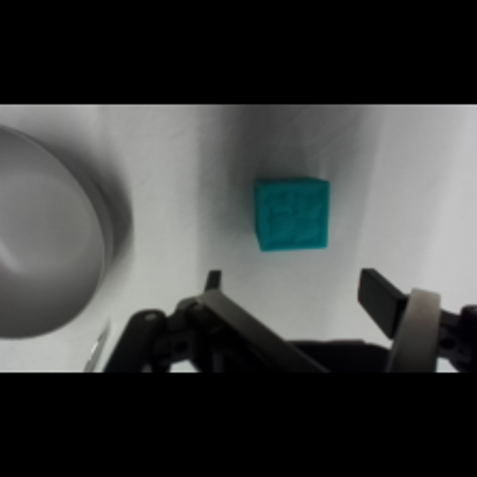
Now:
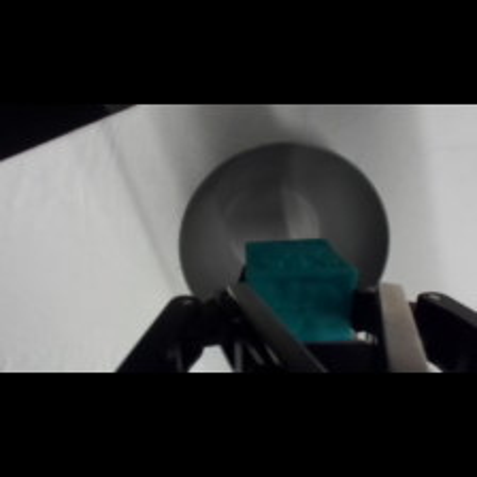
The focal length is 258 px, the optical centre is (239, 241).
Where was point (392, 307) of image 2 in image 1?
on the gripper
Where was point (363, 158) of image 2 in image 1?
[152, 178]
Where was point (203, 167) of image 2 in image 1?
out of view
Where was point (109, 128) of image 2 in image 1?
out of view
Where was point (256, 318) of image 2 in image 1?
on the gripper
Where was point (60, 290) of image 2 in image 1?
out of view
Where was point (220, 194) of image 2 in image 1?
out of view
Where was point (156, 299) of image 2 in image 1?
out of view
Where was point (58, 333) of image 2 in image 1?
out of view
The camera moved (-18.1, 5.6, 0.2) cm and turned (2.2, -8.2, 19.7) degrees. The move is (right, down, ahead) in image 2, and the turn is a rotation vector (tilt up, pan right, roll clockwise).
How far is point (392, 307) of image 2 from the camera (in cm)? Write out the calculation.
In image 1: it moves with the camera, so can't triangulate
Depth by eye ≈ 9.5 cm
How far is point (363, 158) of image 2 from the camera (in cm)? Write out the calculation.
In image 1: (152, 178)
Lens distortion: small
Corrected for the turn = (152, 178) rotated by (-2.2, 8.2, -19.7) degrees = (178, 216)
Parallax in x = 178 − 363 = -185 px
Pixels from centre = 178 − 239 = -61 px
Depth = (focal length × move right − pixels from centre × move ahead) / parallax = (258 × (-18.1) − (-61) × 0.2) / (-185) = (-4669.8 − (-12.2)) / (-185) = -4657.6 / (-185) = 25.2 cm
